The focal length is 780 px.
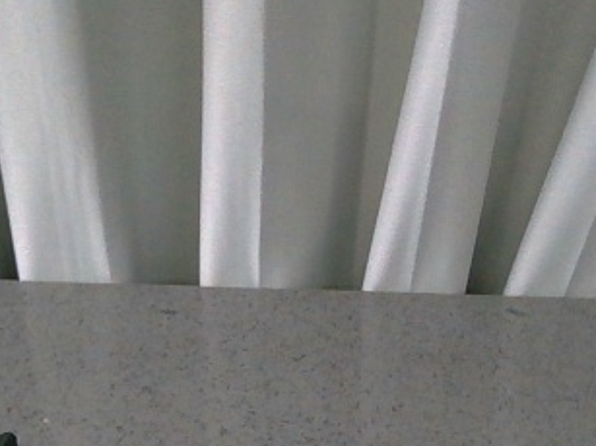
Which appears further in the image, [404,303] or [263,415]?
[404,303]

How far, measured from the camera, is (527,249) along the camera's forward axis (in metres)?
0.644

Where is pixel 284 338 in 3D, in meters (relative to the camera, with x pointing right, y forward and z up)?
(-0.010, 0.584, -0.088)

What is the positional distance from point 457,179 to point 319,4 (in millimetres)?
164

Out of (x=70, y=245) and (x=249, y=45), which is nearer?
(x=249, y=45)

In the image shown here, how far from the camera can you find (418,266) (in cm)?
64.2

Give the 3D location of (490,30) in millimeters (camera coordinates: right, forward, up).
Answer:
(127, 534, 127)

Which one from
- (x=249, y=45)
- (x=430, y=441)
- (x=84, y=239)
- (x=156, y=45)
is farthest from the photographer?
(x=84, y=239)

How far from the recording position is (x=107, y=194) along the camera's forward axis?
60.9 cm

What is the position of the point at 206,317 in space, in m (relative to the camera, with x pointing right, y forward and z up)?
(-0.072, 0.608, -0.075)

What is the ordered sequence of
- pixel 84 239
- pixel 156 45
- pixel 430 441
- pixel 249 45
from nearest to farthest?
pixel 430 441 → pixel 249 45 → pixel 156 45 → pixel 84 239

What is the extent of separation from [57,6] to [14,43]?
41 millimetres

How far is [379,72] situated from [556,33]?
12.8 centimetres

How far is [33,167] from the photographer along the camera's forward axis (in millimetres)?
590

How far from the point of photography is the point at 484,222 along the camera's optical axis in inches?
25.78

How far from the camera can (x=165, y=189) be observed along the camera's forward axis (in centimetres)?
63.9

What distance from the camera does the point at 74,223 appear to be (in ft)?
2.019

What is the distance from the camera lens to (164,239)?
2.164 ft

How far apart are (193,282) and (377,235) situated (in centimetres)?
16.6

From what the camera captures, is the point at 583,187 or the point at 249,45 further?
the point at 583,187

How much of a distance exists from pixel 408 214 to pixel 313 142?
0.093 metres

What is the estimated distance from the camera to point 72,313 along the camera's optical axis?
1.983 ft

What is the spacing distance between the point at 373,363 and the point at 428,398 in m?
0.051
